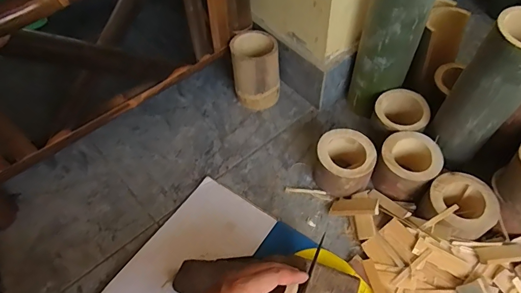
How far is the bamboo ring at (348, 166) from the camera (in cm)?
63.5
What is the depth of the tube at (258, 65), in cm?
73.2
